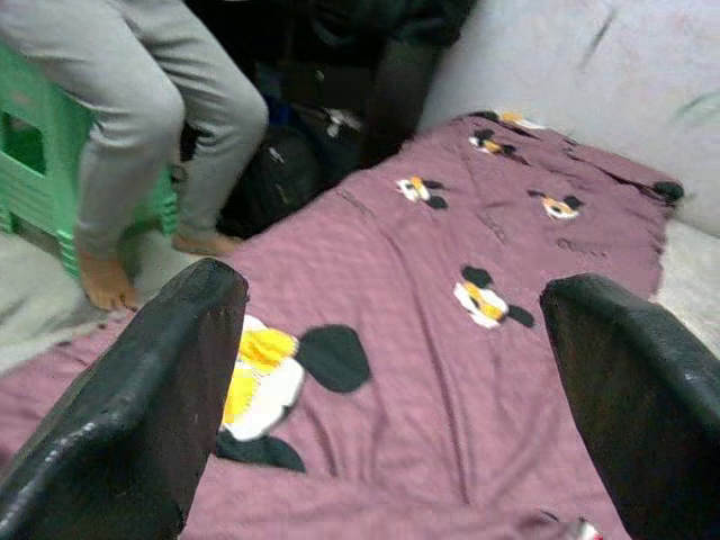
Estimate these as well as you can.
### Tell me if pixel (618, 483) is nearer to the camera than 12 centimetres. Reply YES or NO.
YES

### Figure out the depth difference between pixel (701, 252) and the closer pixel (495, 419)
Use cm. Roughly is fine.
about 59 centimetres

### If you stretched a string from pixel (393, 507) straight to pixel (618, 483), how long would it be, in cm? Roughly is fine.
about 32 centimetres

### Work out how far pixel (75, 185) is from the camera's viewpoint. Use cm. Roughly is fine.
about 102 centimetres

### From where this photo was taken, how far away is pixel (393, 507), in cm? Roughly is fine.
about 35 centimetres

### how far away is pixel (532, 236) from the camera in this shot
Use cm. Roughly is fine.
about 90 centimetres

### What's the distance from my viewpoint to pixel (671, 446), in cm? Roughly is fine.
about 6 centimetres

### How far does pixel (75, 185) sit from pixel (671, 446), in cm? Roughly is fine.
about 119 centimetres

